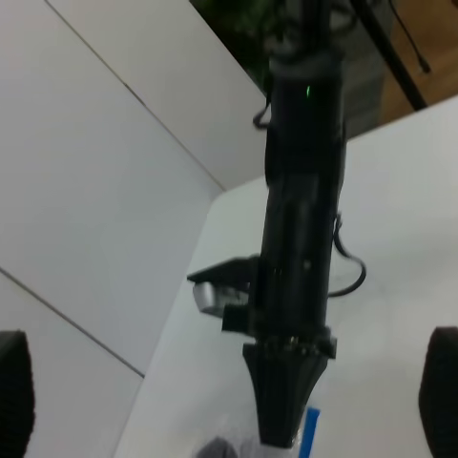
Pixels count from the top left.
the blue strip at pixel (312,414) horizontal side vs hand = right
